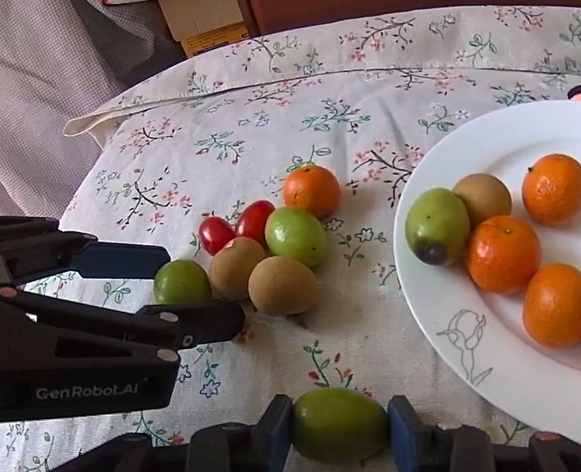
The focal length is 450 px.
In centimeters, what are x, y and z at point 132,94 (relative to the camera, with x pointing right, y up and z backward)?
(-15.8, 14.4, -41.8)

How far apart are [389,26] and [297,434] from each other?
1.049 ft

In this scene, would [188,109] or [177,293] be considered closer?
[177,293]

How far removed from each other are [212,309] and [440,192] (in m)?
0.109

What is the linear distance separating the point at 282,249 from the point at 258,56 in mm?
236

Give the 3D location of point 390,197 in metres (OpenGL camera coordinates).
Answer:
(0.053, 0.021, -0.237)

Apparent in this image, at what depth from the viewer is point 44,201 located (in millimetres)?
594

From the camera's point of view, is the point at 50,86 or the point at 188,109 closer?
the point at 188,109

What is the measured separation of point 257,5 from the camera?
1.266ft

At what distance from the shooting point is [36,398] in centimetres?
10.6

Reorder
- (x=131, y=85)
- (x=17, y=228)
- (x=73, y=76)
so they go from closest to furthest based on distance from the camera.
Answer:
(x=17, y=228) < (x=73, y=76) < (x=131, y=85)

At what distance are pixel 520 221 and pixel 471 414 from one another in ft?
0.263

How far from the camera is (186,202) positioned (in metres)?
0.292

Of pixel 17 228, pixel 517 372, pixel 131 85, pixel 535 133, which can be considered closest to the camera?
pixel 517 372

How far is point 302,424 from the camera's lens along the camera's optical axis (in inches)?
5.01

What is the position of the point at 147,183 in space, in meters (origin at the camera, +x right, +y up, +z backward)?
(-0.105, 0.040, -0.321)

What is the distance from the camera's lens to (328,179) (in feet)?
0.761

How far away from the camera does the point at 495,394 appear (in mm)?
139

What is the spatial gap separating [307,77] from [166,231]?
7.25 inches

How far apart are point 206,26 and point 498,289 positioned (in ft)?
1.660

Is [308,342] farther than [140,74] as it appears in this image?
No

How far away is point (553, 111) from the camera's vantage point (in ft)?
0.754

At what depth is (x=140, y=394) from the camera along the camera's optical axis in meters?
0.131
